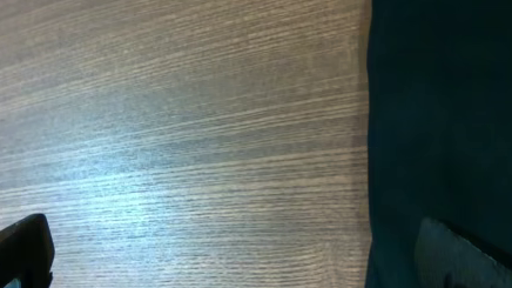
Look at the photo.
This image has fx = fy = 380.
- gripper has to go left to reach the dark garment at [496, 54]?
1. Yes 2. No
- 2.
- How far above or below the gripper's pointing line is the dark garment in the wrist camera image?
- 1.8 centimetres up
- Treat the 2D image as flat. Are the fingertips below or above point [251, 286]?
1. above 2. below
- 1.
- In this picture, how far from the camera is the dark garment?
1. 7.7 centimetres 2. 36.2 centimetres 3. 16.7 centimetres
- 3.
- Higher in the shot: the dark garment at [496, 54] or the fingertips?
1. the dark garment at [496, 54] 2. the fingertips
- 1.
